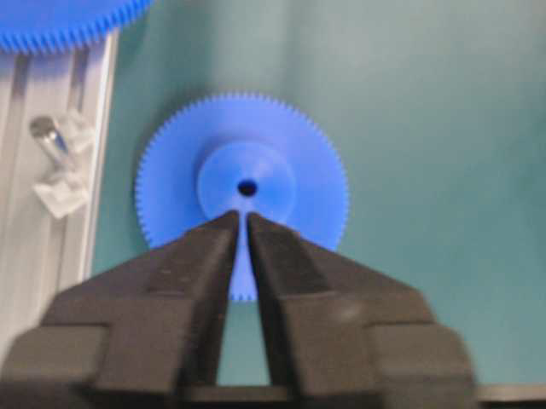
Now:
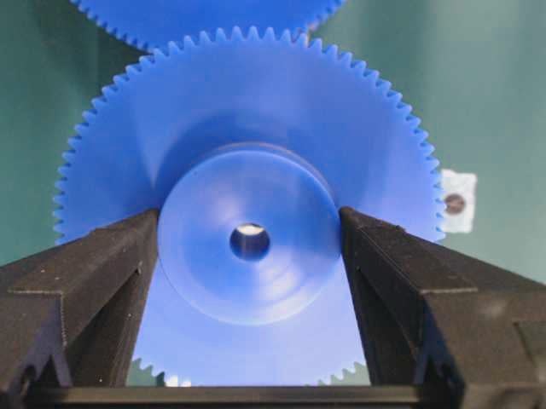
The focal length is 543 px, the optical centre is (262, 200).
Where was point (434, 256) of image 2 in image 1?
on the gripper
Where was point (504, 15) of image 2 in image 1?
[275, 54]
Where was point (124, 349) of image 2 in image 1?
moved
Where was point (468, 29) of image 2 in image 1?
[248, 61]
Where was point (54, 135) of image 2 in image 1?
out of view
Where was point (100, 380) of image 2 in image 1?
on the gripper
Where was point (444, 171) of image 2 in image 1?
hidden
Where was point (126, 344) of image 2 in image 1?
moved
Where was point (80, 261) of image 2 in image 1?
on the gripper
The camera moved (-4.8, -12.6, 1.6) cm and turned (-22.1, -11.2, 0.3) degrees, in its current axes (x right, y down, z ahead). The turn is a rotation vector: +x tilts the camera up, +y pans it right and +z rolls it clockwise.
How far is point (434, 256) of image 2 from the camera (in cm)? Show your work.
In image 1: it moves with the camera, so can't triangulate
Depth by eye: about 11.4 cm
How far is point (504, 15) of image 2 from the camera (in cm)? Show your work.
In image 1: (275, 54)
Lens distortion: small
Without the rotation = (275, 54) rotated by (22.1, 11.2, -0.3) degrees = (398, -221)
Shift in y = -221 - 15 = -236 px
Pixels from centre = -221 - 200 = -421 px
Depth = (focal length * move down - pixels from centre * move ahead) / shift = (543 * (-12.6) - (-421) * 1.6) / (-236) = (-6841.8 - (-673.6)) / (-236) = -6168.2 / (-236) = 26.1 cm
